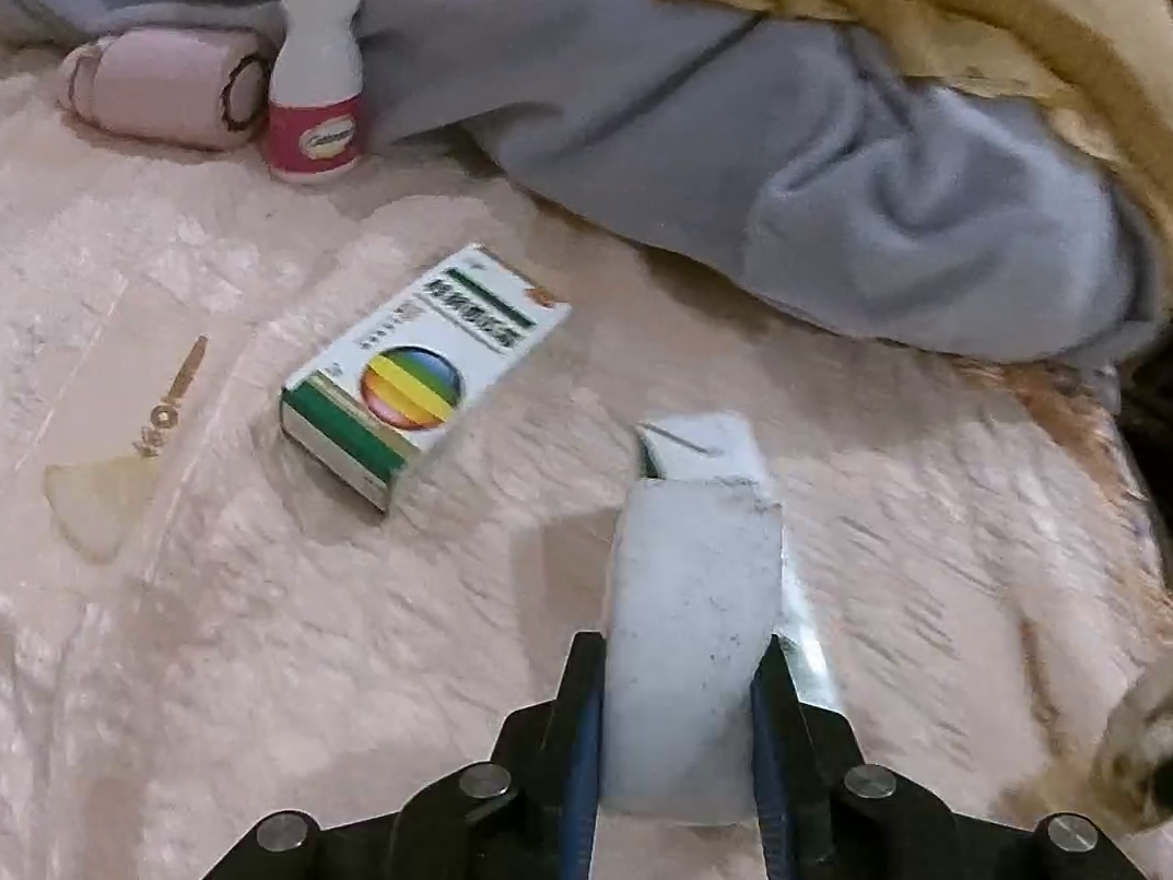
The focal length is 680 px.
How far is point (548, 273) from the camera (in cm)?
28.3
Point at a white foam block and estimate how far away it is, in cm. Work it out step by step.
Location: (692, 612)
Endpoints: (607, 640), (761, 656)
Size in the image = sqrt((761 - 607)^2 + (656 - 640)^2) = 155 px
Physical size: about 2.6 cm
Depth = focal length * physical size / size in the image = 680 * 2.6 / 155 = 11.4 cm
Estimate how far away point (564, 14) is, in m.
0.230
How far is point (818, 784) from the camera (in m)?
0.079
